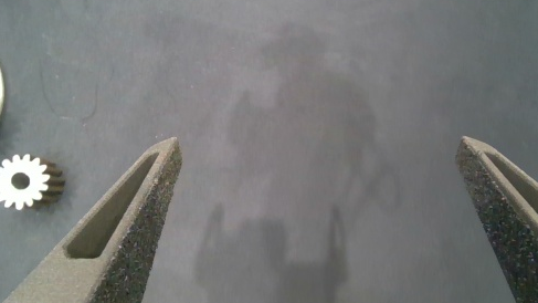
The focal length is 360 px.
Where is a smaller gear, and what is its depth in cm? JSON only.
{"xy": [29, 180], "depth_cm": 29.2}
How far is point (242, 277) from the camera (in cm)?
31.3
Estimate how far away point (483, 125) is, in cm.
35.5
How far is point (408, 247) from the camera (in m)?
0.331
